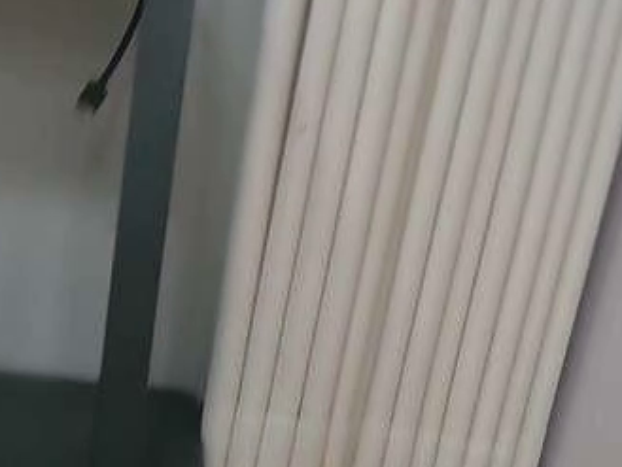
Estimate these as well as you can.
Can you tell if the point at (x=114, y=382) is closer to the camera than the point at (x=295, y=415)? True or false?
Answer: true
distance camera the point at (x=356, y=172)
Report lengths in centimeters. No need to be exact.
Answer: roughly 74 cm
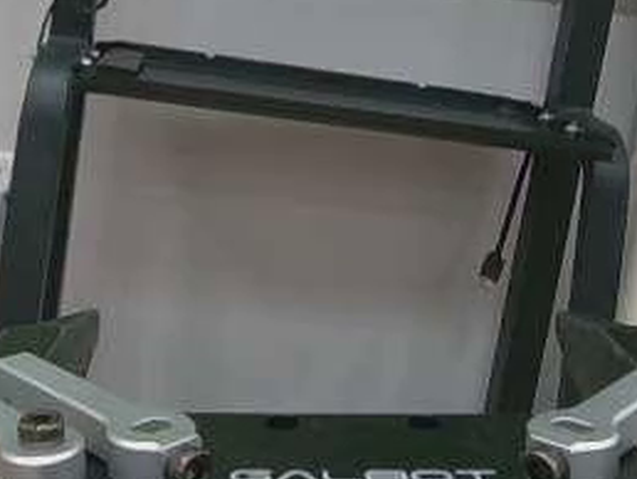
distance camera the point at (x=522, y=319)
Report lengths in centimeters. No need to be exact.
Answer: roughly 107 cm
